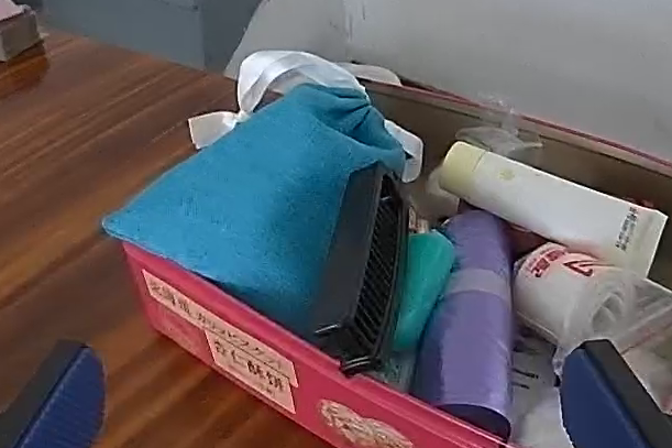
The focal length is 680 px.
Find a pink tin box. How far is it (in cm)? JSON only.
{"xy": [339, 405], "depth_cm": 23.8}
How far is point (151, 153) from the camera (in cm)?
47.1
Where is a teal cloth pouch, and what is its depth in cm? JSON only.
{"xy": [261, 203], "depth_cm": 27.3}
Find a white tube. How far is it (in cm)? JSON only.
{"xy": [559, 196], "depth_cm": 27.9}
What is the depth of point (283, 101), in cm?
30.6
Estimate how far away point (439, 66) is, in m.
1.530
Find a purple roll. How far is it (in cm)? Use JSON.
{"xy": [466, 325], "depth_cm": 23.6}
